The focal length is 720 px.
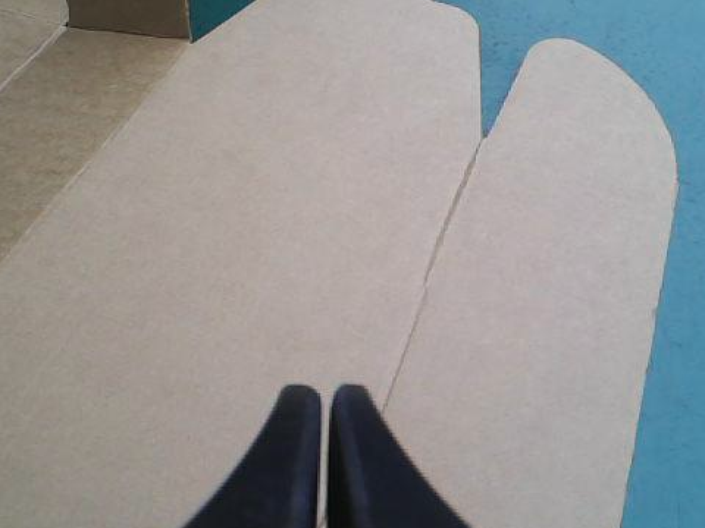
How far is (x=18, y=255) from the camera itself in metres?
0.34

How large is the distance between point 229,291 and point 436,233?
0.343 feet

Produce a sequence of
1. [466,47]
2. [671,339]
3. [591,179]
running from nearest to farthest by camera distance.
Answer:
1. [671,339]
2. [591,179]
3. [466,47]

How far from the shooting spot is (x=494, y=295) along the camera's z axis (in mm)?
335

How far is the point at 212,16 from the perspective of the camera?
18.08 inches

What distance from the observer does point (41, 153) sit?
38.0cm

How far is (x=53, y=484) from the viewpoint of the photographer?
0.898 ft

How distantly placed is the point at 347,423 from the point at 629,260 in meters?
0.28

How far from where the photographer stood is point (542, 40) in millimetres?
453

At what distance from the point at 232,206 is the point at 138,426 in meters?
0.12

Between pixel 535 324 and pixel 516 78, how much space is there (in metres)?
0.17

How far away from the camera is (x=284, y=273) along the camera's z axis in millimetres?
338

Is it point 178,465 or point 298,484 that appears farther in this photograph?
point 178,465

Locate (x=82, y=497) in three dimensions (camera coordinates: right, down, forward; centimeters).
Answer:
(-10.1, 8.8, 27.1)

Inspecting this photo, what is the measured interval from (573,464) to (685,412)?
5.4 centimetres

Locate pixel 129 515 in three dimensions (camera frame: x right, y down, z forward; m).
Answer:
(-0.082, 0.093, 0.268)

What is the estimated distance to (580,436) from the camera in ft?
0.97

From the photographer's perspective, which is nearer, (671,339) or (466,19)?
(671,339)

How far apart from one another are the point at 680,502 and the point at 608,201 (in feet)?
0.49

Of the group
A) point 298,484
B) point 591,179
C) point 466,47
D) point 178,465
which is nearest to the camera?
point 298,484

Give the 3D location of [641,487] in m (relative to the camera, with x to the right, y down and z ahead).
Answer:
(0.109, 0.085, 0.285)

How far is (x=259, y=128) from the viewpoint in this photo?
1.302 feet

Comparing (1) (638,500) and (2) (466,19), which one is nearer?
(1) (638,500)
